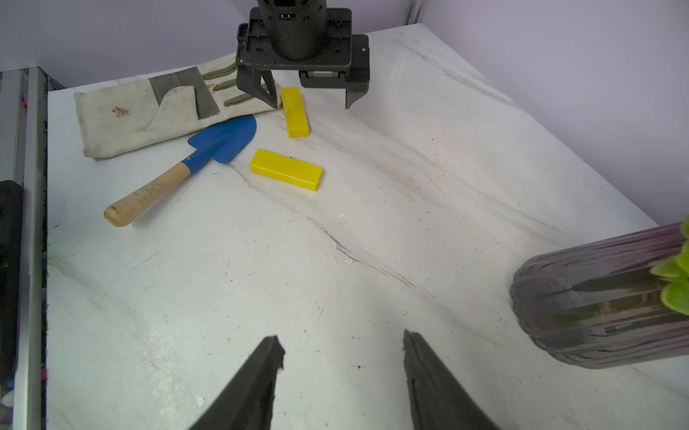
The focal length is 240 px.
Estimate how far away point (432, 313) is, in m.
0.262
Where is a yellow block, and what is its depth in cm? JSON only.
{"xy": [281, 167], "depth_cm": 31.7}
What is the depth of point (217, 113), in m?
0.360
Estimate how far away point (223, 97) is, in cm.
37.7
